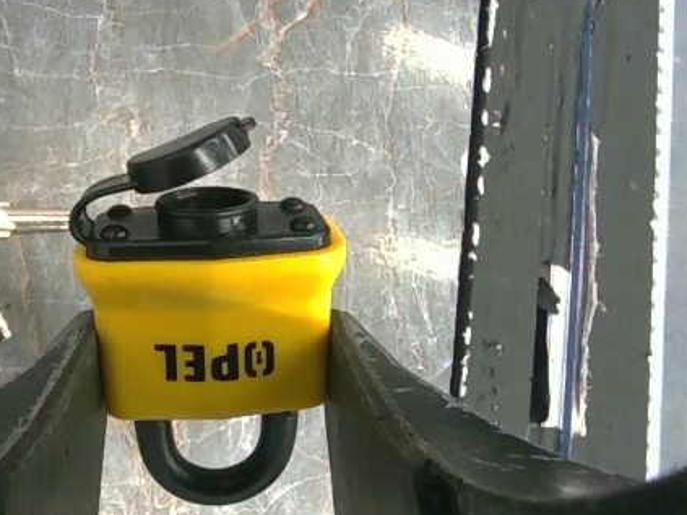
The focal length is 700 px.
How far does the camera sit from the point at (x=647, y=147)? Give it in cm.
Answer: ~36.7 cm.
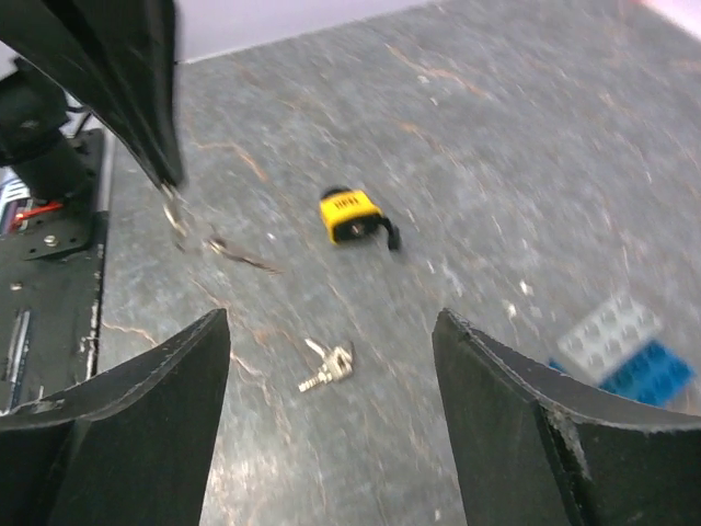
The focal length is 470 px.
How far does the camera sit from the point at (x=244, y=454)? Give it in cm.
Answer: ~32.3 cm.
